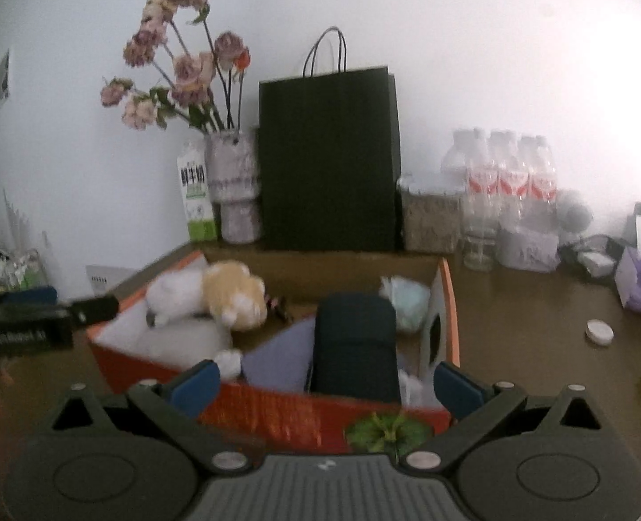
am i right that the green plastic plant located at x=387, y=431 is further from camera than the white-and-tan plush toy located at x=212, y=296
Answer yes or no.
Answer: No
What is the distance between the camera and the spot at x=515, y=300? I need it in cm. Don't use digits.
Answer: Forty centimetres
whether the spot at x=336, y=31 is farther from the viewer than the white cap located at x=599, y=332
Answer yes or no.
Answer: Yes
which is nearer, the dark rolled cloth located at x=354, y=347 or the spot at x=164, y=205
Answer: The dark rolled cloth located at x=354, y=347
hey which is further back, the spot at x=116, y=472 or the spot at x=360, y=165
Answer: The spot at x=360, y=165
